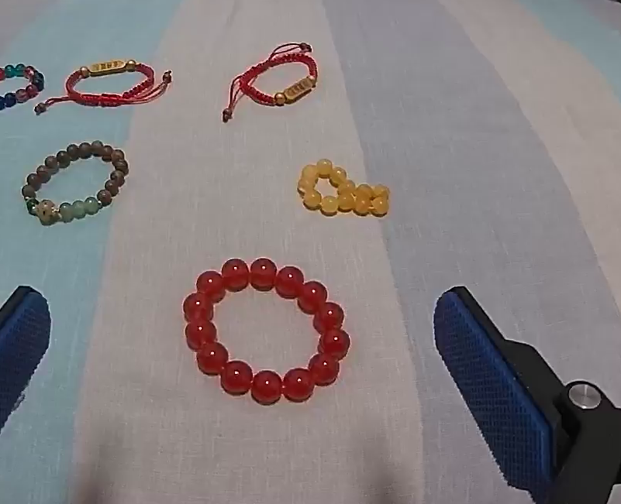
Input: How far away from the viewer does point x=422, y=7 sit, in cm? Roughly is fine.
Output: 46 centimeters
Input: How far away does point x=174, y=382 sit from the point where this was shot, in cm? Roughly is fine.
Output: 20 centimeters
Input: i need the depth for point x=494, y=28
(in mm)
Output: 453 millimeters
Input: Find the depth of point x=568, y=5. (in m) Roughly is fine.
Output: 0.56 meters
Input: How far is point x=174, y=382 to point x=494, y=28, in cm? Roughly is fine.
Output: 47 centimeters
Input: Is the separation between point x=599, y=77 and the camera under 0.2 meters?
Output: no
